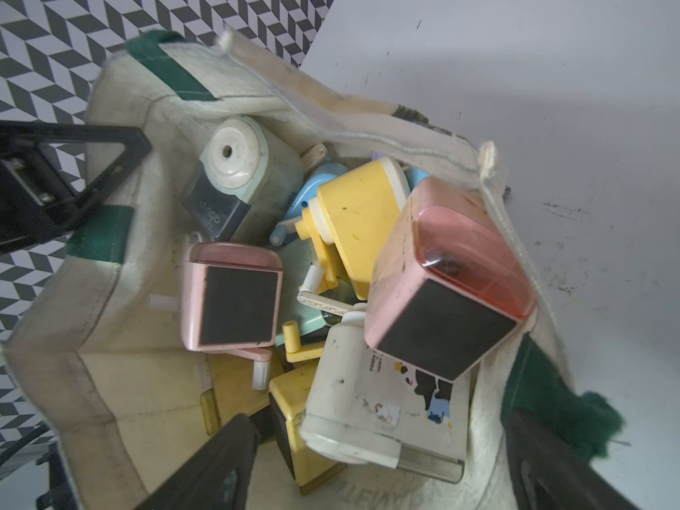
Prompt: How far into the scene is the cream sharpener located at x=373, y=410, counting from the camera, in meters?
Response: 0.136 m from the camera.

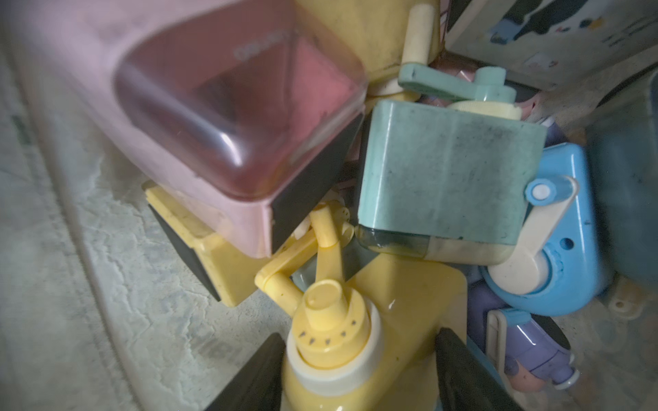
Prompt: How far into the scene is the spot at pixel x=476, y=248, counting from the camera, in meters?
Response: 0.114 m from the camera.

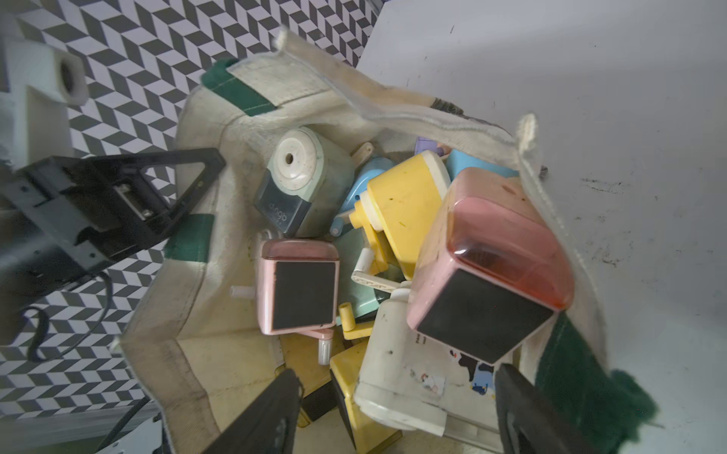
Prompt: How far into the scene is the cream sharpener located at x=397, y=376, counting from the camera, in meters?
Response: 0.133 m from the camera.

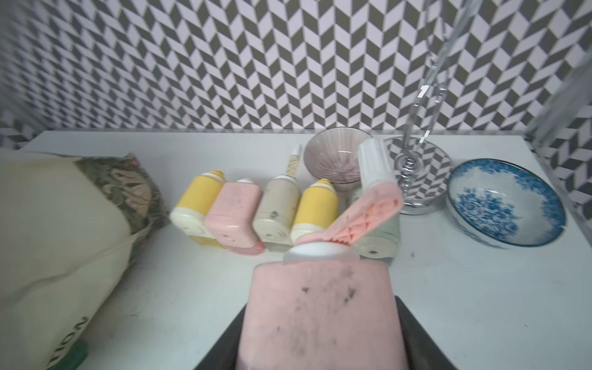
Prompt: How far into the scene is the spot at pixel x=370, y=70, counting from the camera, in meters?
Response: 0.381 m from the camera.

